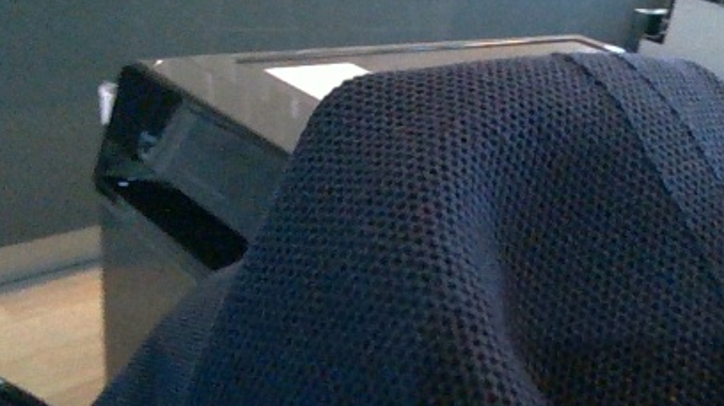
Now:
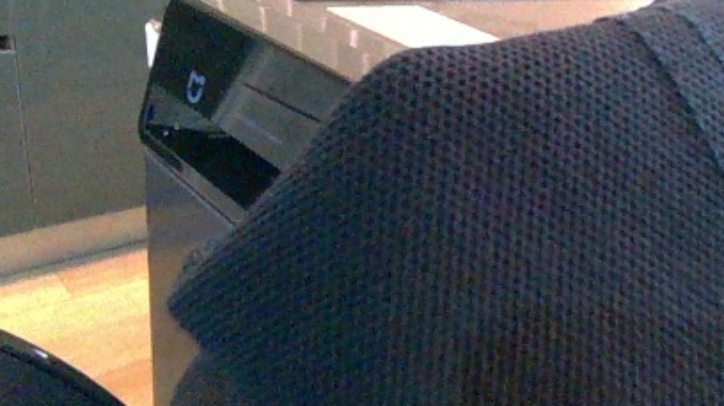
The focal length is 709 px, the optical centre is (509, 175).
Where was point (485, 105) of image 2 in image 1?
moved
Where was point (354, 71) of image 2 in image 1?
[286, 140]
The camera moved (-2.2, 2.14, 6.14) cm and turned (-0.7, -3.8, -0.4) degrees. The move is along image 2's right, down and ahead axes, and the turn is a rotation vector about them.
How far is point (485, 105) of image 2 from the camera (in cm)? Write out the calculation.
Match in image 1: it moved, so can't triangulate
Depth: about 6.6 cm
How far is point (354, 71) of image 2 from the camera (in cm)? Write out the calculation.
Match in image 1: (286, 140)
Lens distortion: small
Corrected for the turn = (286, 140) rotated by (0.7, 3.8, 0.4) degrees = (337, 131)
Parallax in y = 131 - 71 = 60 px
Pixels from centre = 131 - 175 = -44 px
Depth = (focal length * move down - pixels from centre * move ahead) / parallax = (709 * 2.14 - (-44) * 6.14) / 60 = (1517.26 - (-270.16)) / 60 = 1787.42 / 60 = 29.8 cm
